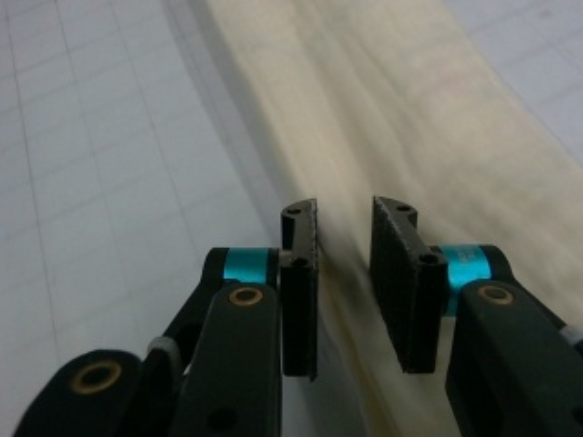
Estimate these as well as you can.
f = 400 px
### Determine the distance from the cloth located at 427,110 to the surface at 132,146.
Roughly 0.106m in a straight line.

### In three-dimensional space, how far apart are the surface at 410,64 and the surface at 379,79?
Close to 0.015m.

### How much is the distance from the surface at 356,303 to the surface at 376,257?
Roughly 0.012m.

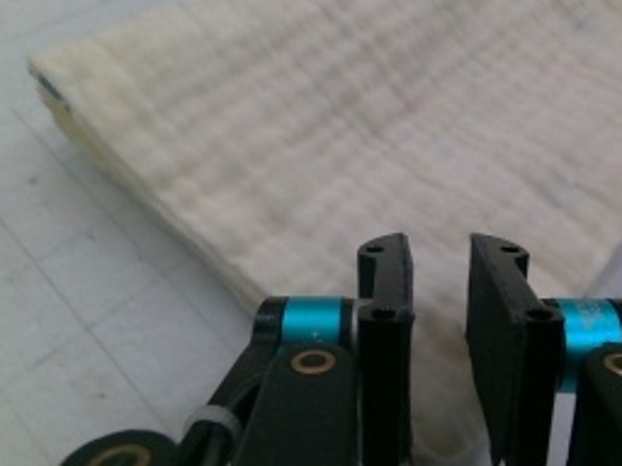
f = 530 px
### Determine the distance from the cloth located at 419,110 to the surface at 433,83.
Roughly 0.014m in a straight line.

### In three-dimensional space, how far apart are the surface at 258,270 and the surface at 324,61?
Close to 0.066m.

### How much is the distance from the surface at 615,226 to the surface at 300,20?
Roughly 0.106m.

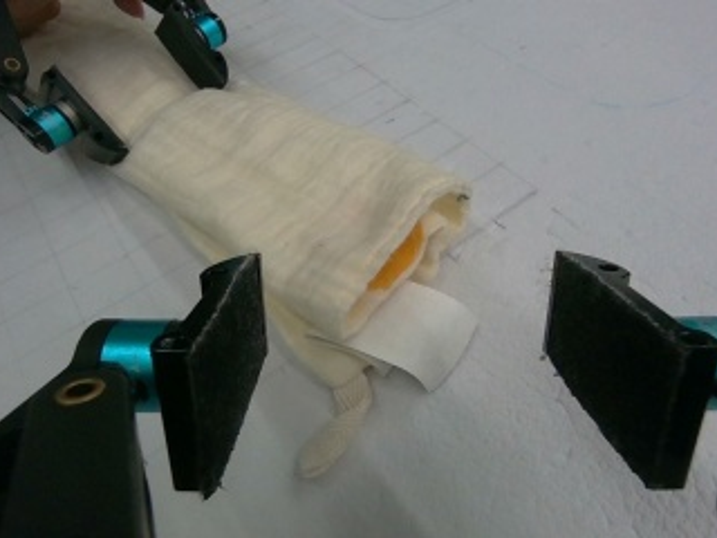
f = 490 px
### Determine the distance from the white label located at 420,330 to the surface at 276,75.
Roughly 0.165m in a straight line.

### In three-dimensional space, how far apart are the surface at 252,274 and the surface at 164,93?
Close to 0.162m.

### How much is the distance from the surface at 180,507 to the surface at 373,348?
Roughly 0.070m.

